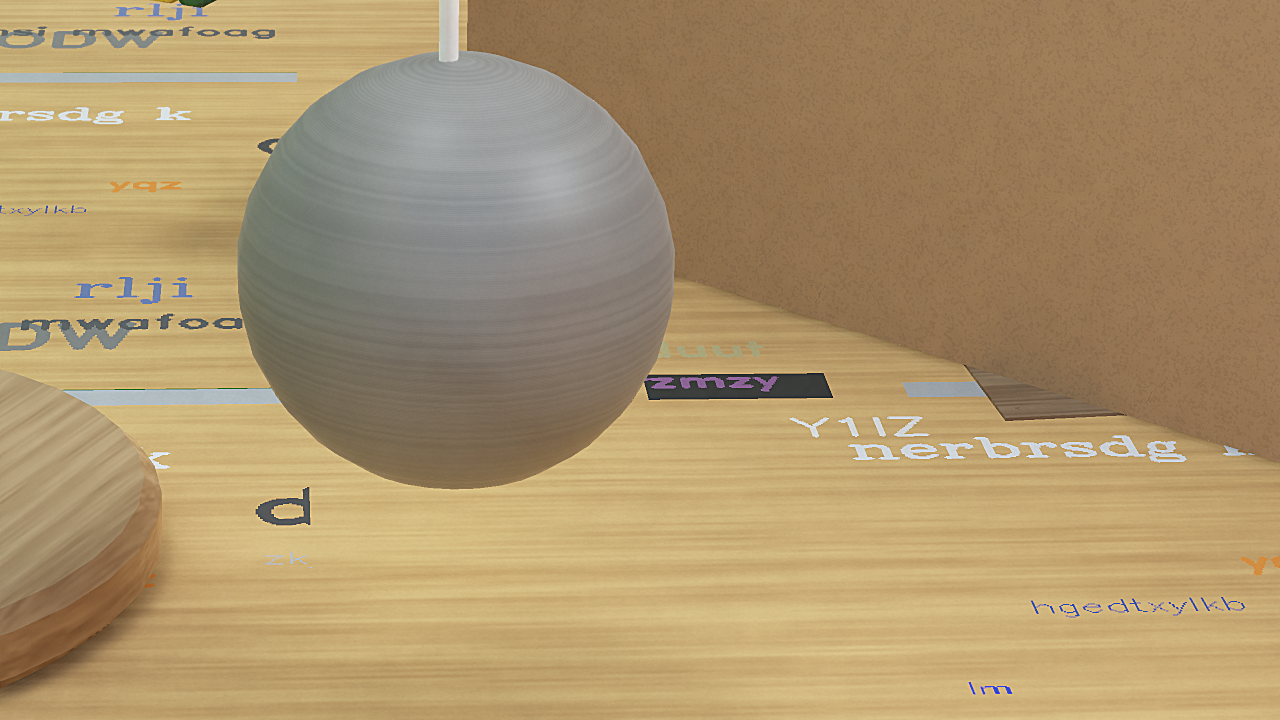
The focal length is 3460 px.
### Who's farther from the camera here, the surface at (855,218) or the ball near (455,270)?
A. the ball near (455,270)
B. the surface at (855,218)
B

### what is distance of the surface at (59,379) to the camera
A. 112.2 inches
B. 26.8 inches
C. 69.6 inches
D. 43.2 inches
B

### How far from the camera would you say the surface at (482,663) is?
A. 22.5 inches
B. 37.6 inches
A

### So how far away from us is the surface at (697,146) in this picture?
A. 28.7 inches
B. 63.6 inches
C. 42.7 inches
A

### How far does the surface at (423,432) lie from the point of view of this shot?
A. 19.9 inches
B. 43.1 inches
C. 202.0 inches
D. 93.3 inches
A

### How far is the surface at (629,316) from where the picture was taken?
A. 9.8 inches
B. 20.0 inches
B

